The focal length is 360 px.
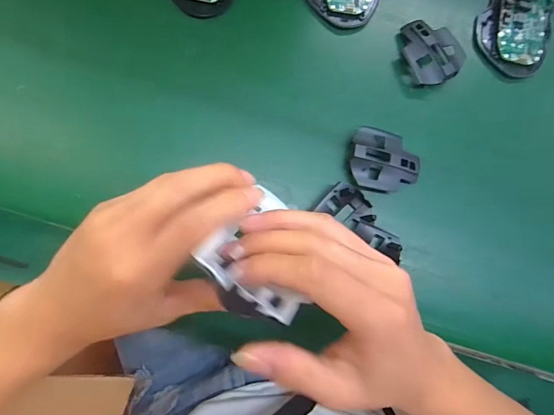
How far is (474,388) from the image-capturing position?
254 millimetres

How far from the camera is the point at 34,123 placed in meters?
0.312

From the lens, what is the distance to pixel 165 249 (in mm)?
172

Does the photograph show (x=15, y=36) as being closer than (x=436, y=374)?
No

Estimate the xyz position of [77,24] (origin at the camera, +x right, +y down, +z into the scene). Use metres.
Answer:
(-0.193, -0.177, 0.337)

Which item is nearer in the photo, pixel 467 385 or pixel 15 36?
pixel 467 385

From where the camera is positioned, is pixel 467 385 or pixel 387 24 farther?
pixel 387 24

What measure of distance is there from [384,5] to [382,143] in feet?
0.489

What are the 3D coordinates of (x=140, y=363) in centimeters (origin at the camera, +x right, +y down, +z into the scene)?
(-17.5, 19.9, 46.3)

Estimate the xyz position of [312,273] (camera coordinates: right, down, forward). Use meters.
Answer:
(0.016, 0.030, 0.172)

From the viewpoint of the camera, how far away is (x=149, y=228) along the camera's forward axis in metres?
0.175

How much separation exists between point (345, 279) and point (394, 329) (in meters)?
0.032

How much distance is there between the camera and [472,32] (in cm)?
36.7

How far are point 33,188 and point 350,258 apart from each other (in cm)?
27.7

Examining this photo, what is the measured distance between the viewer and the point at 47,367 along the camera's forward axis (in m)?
0.207

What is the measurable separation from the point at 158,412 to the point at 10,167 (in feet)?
1.079

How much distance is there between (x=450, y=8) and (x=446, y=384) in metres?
0.346

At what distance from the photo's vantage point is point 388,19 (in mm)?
361

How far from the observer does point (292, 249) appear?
0.192 meters

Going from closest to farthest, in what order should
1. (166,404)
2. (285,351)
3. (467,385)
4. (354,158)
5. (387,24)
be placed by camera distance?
(285,351) < (467,385) < (354,158) < (387,24) < (166,404)

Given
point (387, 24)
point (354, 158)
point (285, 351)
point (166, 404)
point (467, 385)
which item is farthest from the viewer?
point (166, 404)

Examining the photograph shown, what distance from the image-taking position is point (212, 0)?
0.329 metres

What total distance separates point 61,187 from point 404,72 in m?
0.338
